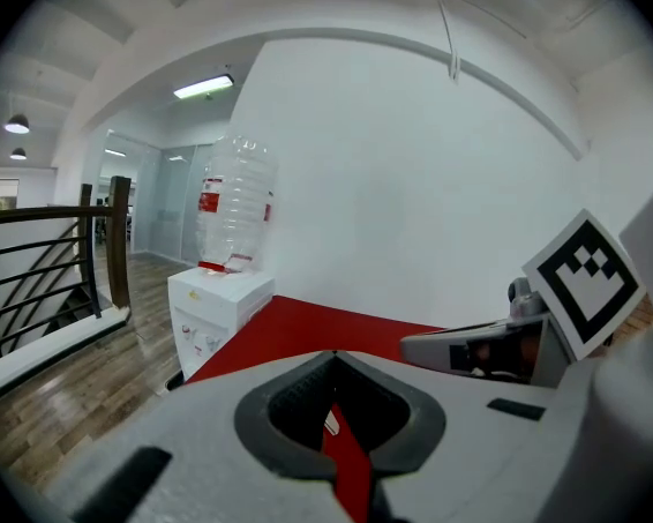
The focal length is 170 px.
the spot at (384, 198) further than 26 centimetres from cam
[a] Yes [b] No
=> [a] Yes
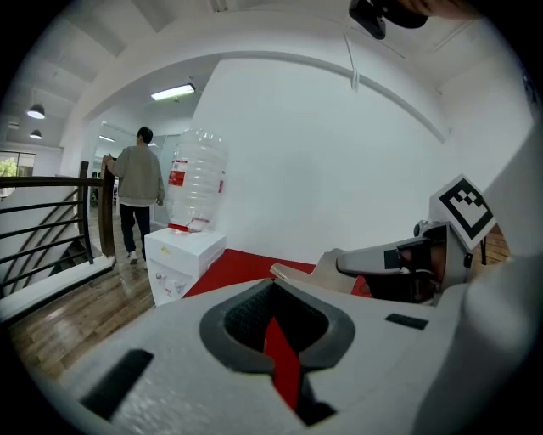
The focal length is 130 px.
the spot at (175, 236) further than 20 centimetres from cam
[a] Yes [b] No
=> [a] Yes
